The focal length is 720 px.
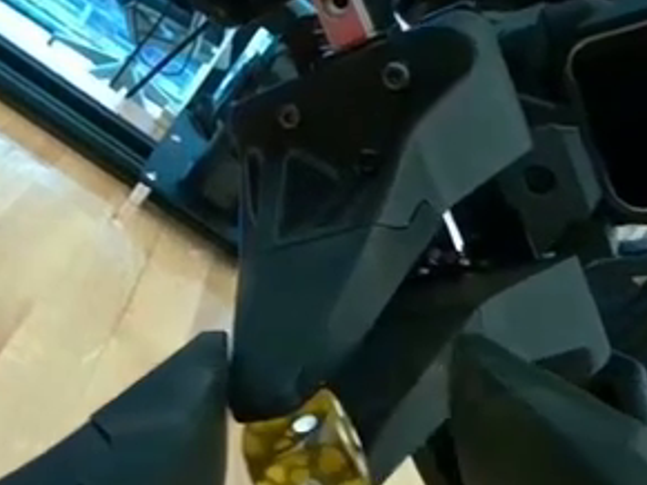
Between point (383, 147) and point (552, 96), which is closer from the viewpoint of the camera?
point (383, 147)

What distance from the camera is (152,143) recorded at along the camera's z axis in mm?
594

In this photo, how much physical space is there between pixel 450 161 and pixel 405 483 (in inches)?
16.21

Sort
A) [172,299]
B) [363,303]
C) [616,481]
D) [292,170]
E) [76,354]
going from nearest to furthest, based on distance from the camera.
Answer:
[616,481] < [363,303] < [292,170] < [76,354] < [172,299]

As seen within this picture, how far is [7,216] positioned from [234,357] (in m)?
0.377

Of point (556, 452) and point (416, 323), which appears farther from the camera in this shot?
point (416, 323)

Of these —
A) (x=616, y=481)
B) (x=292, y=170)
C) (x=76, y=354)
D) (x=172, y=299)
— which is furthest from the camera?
(x=172, y=299)

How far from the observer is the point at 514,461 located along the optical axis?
8.5 cm

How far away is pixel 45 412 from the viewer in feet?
1.097

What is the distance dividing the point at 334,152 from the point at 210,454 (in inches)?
2.73

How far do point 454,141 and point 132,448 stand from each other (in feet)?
0.286

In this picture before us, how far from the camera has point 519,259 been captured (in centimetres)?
16.1

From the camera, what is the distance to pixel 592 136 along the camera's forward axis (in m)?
0.163

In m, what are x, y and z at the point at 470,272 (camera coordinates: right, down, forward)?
(0.030, 0.006, 0.153)

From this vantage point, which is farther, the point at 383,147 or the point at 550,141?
the point at 550,141

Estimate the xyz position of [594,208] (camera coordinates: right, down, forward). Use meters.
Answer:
(0.060, -0.008, 0.164)

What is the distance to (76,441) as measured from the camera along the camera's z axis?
68 millimetres

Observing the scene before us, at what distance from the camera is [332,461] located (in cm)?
10.1

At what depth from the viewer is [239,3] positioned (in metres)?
0.156

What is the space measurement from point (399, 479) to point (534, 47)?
39.3 cm

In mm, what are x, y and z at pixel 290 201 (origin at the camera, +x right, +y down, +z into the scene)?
(-6, -7, 131)

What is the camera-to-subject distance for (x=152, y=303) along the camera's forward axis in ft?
1.532

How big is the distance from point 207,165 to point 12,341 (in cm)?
26.9
